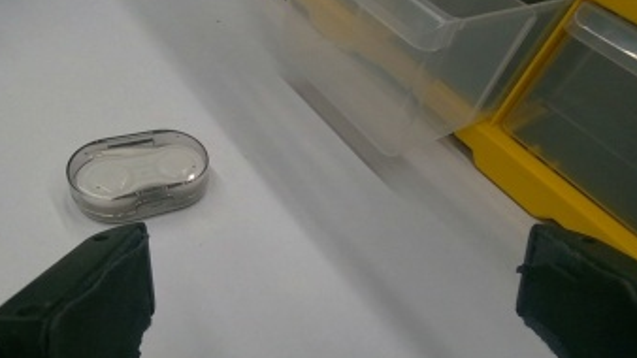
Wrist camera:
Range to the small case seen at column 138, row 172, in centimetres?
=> 19.8 cm
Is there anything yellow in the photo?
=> Yes, the frame holding the drawers on the right is yellow.
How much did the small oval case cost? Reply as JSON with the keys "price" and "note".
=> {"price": null, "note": "The photo doesn't show what the case cost, so I can't tell."}
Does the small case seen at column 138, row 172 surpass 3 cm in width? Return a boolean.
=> true
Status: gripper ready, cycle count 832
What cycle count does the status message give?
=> The status message gives a cycle count of 832.
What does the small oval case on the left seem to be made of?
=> It seems to be made of see-through, smoky grey plastic.
